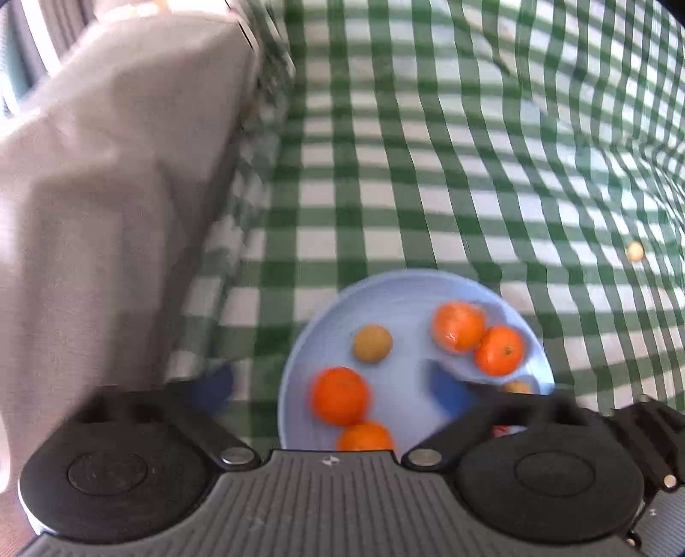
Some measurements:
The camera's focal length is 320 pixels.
What distance separates point 453,441 from the camera? Roughly is fine.
Maybe 62 mm.

checking depth order, point 380,437 or point 338,152 nearer the camera?
Point 380,437.

Distance between point 394,202 and point 380,437 please
Roughly is fine.
It comes to 209 mm.

Find out if point 335,432 is farther than 400 mm from the camera
Return a boolean.
false

